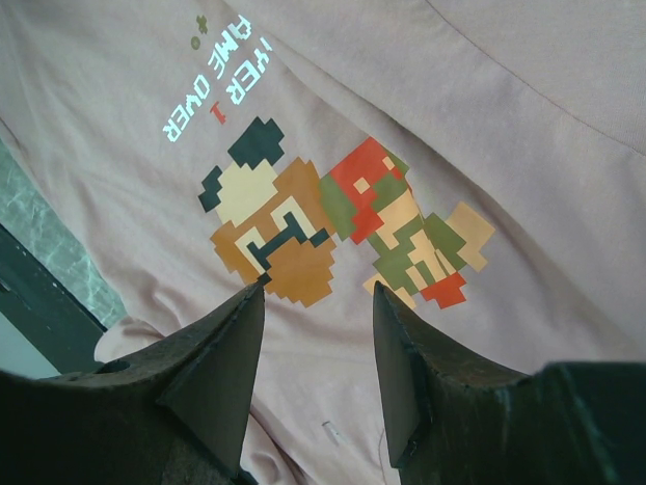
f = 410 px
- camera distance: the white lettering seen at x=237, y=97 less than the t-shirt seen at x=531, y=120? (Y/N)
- N
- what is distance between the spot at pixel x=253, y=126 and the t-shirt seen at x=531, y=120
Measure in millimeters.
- ~153 mm
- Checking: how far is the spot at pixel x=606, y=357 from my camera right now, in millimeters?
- ~195 mm
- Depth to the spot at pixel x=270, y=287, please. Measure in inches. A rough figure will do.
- ~11 in
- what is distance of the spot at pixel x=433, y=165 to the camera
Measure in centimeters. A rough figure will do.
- ~21 cm
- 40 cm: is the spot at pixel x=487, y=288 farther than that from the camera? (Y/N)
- N
